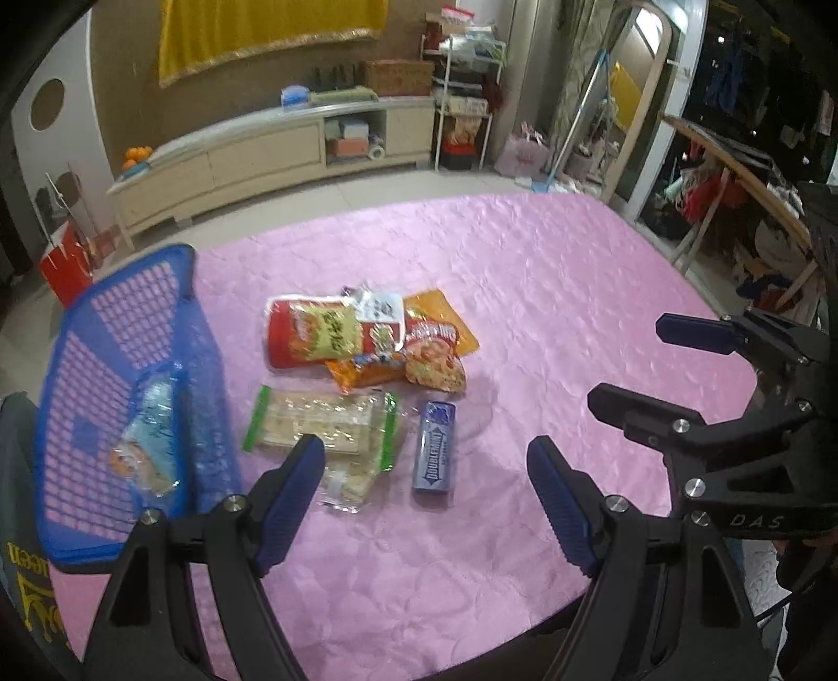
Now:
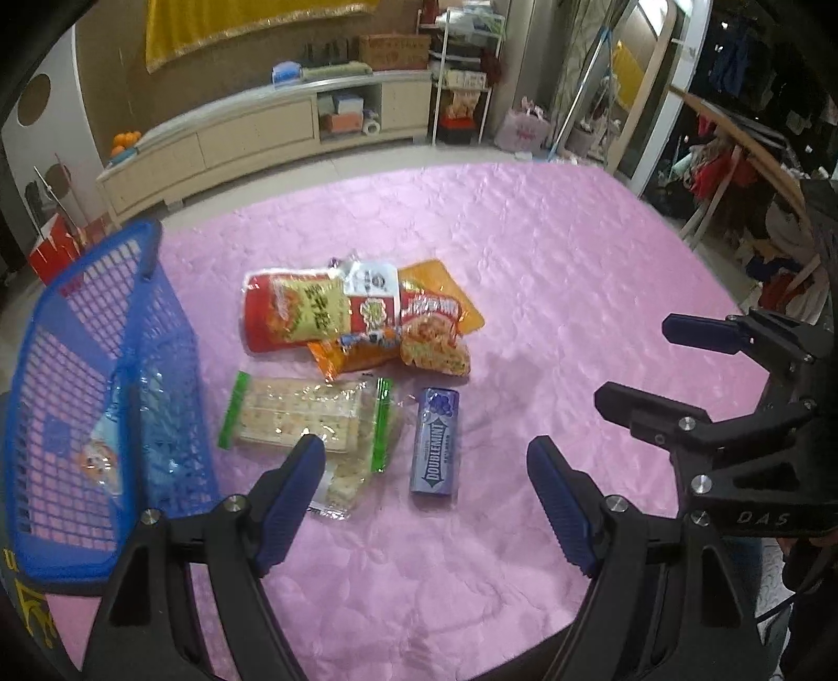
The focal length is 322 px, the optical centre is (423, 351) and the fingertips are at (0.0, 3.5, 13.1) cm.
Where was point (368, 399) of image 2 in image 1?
[378, 411]
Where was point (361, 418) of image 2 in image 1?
[371, 425]
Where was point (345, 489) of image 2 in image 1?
[357, 486]
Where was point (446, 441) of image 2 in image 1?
[443, 446]
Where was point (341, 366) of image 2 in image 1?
[355, 382]
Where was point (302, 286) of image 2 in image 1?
[320, 312]
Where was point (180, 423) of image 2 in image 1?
[206, 429]
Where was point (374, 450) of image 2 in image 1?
[382, 453]
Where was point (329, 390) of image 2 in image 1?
[343, 402]
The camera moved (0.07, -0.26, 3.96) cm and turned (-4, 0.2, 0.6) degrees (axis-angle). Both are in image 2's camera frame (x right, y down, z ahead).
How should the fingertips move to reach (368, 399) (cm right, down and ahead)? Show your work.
Same point in image 1: (378, 411)
Lens distortion: small
Corrected for the turn = (378, 411) rotated by (4, -0.2, -0.6) degrees = (378, 388)
Parallax in y = 388 - 399 = -11 px
Pixels from centre = 388 - 351 = 37 px
Depth = (focal length · move down - pixels from centre · move ahead) / parallax = (322 · (-0.26) - 37 · 3.96) / (-11) = (-83.72 - 146.52) / (-11) = -230.24 / (-11) = 20.9 cm
Right of the camera = (x - centre x) · depth / focal length = (368 - 423) · 20.9 / 322 = -3.6 cm
Down from the camera = (y - centre y) · depth / focal length = (399 - 351) · 20.9 / 322 = 3.1 cm
Offset = (right, down, depth) - fingertips = (-3.6, 3.1, 20.9) - (0.0, 3.5, 13.1) = (-3.6, -0.4, 7.8) cm
Between the fingers? no
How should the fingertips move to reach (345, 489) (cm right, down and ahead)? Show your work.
Same point in image 1: (357, 486)
Lens distortion: small
Corrected for the turn = (357, 486) rotated by (4, -0.2, -0.6) degrees = (359, 461)
Parallax in y = 461 - 489 = -28 px
Pixels from centre = 461 - 351 = 110 px
Depth = (focal length · move down - pixels from centre · move ahead) / parallax = (322 · (-0.26) - 110 · 3.96) / (-28) = (-83.72 - 435.6) / (-28) = -519.32 / (-28) = 18.5 cm
Right of the camera ≈ -4.9 cm
Down from the camera ≈ 8.7 cm
Offset = (right, down, depth) - fingertips = (-4.9, 8.7, 18.5) - (0.0, 3.5, 13.1) = (-4.9, 5.2, 5.4) cm
Between the fingers? no
